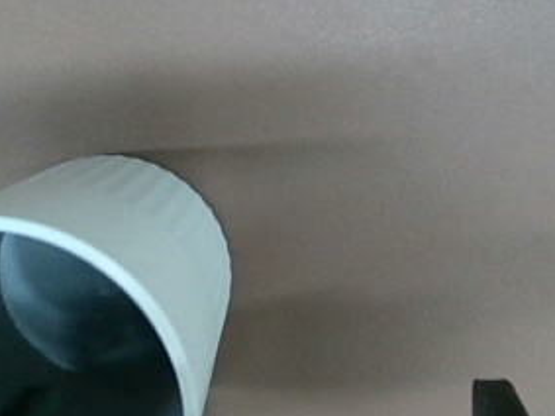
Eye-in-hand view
[INFO] cup position in the image: (155,242)
